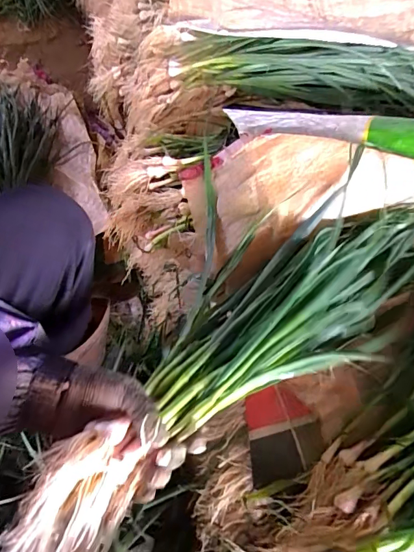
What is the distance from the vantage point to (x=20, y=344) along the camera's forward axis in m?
0.364

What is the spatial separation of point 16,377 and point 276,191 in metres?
0.386

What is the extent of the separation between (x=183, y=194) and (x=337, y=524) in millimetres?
430

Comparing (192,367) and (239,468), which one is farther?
(239,468)

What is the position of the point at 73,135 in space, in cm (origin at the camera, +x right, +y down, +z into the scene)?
(-34.4, -36.2, 101.6)

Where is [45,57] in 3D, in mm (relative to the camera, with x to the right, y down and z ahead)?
(-522, -704, 1245)

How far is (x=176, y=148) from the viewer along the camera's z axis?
0.675 metres

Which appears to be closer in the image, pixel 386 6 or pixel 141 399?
pixel 141 399

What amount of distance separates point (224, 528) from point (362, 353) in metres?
0.252

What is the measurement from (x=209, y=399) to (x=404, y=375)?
0.883ft

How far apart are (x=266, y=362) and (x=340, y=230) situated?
0.784 feet

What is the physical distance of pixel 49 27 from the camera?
129.1 cm

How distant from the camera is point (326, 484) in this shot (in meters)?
0.471

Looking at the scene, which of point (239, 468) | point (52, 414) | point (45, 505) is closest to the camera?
point (45, 505)

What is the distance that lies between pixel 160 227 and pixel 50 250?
0.811ft

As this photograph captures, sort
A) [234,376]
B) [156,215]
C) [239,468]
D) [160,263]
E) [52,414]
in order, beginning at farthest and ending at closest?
[160,263] → [156,215] → [239,468] → [234,376] → [52,414]

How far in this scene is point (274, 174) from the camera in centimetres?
56.1

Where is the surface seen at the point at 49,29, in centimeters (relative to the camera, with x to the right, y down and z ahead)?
(-52.8, -82.6, 128.9)

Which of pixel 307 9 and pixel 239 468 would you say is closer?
pixel 239 468

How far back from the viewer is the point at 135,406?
359 millimetres

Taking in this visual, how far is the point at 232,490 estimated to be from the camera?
1.621ft

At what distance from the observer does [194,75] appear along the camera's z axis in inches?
28.99

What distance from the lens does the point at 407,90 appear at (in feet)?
2.538
